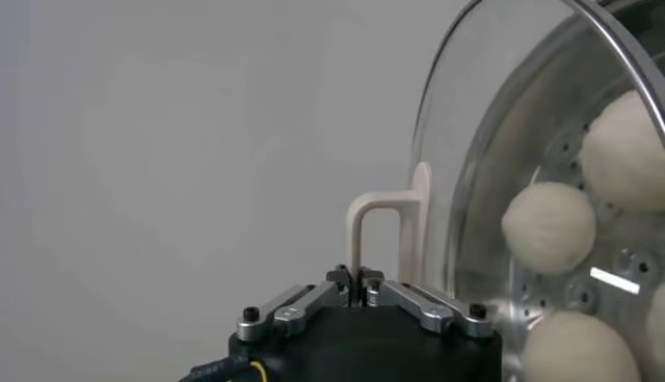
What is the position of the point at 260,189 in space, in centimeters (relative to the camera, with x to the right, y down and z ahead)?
(-12.0, -0.8, 54.5)

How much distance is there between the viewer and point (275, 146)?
530 mm

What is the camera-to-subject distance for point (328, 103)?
1.702 ft

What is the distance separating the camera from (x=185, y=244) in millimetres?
560

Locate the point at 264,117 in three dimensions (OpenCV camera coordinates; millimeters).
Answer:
(-109, -116, 520)

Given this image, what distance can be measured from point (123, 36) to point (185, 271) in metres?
0.370

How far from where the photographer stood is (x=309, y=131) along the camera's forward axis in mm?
527

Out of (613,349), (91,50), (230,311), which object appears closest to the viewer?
(613,349)

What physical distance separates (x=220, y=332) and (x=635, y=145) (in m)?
0.613

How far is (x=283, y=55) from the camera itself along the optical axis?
0.502 metres

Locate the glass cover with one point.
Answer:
(520, 125)

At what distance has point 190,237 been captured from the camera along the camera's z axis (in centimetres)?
55.8

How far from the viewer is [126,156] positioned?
52.6 cm

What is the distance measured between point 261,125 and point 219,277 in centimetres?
26.6

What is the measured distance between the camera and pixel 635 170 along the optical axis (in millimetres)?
200

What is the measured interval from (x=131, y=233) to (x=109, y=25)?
312 mm

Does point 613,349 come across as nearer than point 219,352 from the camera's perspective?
Yes

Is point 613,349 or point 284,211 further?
point 284,211
